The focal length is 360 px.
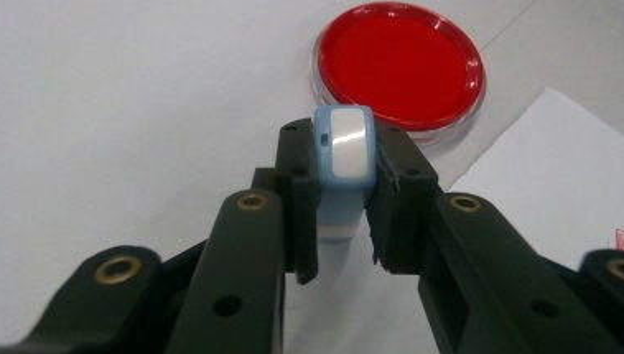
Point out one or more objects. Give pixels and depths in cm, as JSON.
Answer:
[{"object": "dish", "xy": [399, 61], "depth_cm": 16.3}]

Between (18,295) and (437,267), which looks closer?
(437,267)

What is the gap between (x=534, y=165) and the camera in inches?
6.17

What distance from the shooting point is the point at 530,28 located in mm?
199

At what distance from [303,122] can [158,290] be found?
6.8 cm

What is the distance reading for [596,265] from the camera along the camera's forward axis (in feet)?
0.200

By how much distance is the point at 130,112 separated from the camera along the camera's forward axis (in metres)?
0.156

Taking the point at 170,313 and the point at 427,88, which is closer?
the point at 170,313

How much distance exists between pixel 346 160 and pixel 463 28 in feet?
0.474

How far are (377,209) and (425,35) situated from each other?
0.114 meters

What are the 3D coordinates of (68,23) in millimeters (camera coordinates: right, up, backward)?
(-121, 76, -179)

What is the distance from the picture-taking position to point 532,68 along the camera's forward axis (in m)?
0.185

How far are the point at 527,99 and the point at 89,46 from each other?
8.43 inches

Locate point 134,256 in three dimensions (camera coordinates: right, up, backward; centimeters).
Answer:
(-3.2, -1.4, -6.3)

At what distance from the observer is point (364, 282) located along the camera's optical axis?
12.9 cm

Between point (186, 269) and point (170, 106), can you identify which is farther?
point (170, 106)

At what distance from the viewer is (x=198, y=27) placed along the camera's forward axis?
18.3cm

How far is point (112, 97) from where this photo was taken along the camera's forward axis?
0.523 feet
